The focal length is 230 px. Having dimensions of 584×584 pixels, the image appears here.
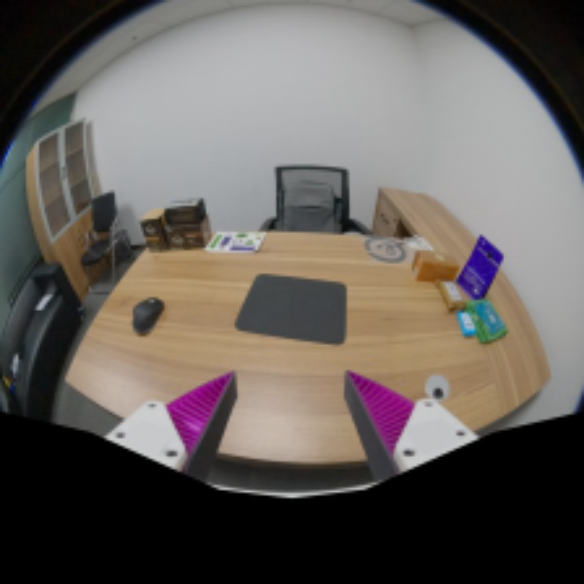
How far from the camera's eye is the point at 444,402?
361 mm

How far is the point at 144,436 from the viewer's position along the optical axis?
6.4cm

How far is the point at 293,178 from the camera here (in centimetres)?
118.7

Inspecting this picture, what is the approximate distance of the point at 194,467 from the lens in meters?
0.063

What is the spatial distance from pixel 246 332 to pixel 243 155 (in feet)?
5.391

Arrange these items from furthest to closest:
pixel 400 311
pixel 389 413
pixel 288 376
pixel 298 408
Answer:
pixel 400 311 → pixel 288 376 → pixel 298 408 → pixel 389 413

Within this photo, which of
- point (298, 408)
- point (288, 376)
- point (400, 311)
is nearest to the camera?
point (298, 408)

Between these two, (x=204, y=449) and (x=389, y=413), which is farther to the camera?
(x=389, y=413)

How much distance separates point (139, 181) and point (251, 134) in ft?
4.007

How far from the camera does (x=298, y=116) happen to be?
1.360m

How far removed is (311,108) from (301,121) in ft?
0.470

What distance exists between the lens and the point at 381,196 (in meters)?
1.351

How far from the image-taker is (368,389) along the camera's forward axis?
5.18 inches

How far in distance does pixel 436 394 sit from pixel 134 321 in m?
0.736

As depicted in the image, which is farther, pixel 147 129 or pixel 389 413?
pixel 147 129

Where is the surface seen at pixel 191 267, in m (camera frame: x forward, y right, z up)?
(0.693, -0.329, 0.077)

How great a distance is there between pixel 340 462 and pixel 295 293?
1.390 feet

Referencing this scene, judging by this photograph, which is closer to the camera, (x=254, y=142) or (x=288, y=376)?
(x=288, y=376)

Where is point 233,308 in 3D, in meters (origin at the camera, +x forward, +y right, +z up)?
(0.561, -0.148, -0.046)

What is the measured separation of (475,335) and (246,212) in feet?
6.294

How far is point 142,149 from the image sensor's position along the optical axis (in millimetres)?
1457

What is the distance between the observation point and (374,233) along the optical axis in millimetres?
1546

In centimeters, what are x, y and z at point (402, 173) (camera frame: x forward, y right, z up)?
(158.8, 94.1, 100.0)
